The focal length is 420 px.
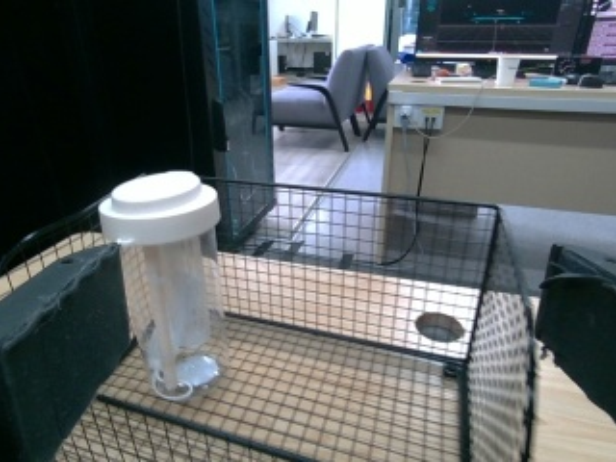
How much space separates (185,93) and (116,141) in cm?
33.9

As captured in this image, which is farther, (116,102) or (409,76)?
(409,76)

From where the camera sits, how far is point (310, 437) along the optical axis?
326 mm

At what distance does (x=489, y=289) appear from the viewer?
0.317m

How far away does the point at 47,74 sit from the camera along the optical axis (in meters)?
1.285

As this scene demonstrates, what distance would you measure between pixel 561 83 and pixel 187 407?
5.217ft

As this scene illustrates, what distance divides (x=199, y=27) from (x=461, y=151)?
0.980m

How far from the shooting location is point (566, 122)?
1391 millimetres

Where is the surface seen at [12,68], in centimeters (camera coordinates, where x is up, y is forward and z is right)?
(47.3, 118.1, -85.9)

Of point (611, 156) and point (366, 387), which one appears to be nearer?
point (366, 387)

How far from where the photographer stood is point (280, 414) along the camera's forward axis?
13.62 inches

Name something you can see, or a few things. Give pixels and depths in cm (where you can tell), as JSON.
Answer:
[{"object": "bottle", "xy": [168, 280], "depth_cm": 30.1}, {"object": "basket", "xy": [484, 289]}]

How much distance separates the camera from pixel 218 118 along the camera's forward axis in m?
1.488

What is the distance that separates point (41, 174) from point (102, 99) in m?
0.325

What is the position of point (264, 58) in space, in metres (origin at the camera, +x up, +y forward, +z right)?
(0.802, 1.939, -0.202)

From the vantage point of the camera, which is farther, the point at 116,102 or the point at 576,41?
the point at 576,41

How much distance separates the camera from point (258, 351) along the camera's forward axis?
1.362 ft

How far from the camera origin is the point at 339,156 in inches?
127.76
